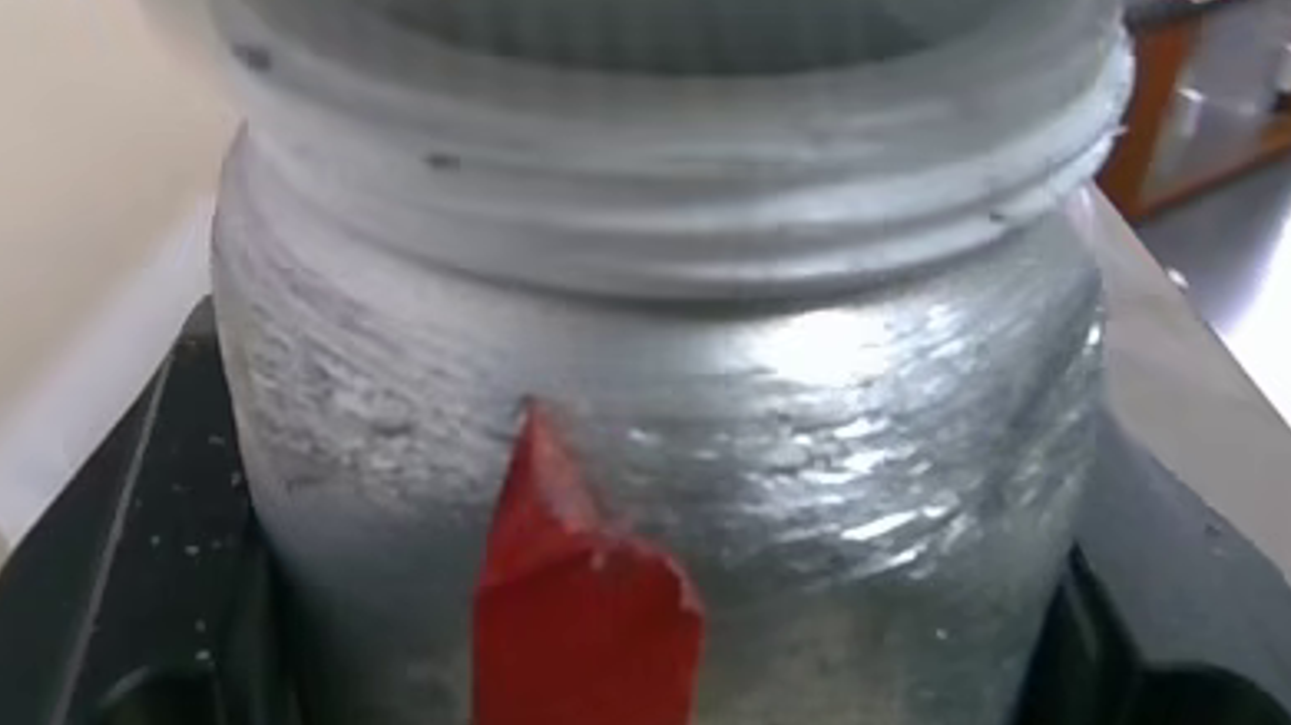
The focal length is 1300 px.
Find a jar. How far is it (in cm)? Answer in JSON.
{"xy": [551, 246], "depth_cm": 5.2}
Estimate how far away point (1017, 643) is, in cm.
6.1
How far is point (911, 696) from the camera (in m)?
0.059
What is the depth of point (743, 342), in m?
0.053
